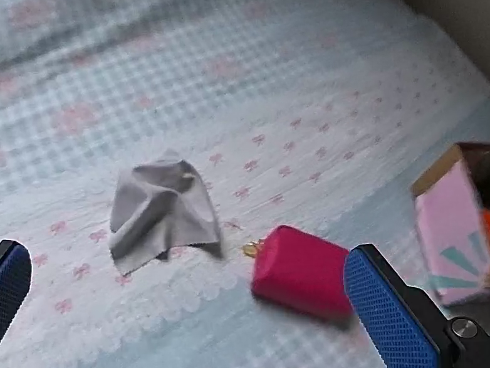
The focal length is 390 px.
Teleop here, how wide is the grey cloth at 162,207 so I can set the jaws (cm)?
10.4cm
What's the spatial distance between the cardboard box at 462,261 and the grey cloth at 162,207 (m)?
0.356m
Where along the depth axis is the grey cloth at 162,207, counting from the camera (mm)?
386mm
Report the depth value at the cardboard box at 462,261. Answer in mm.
357mm
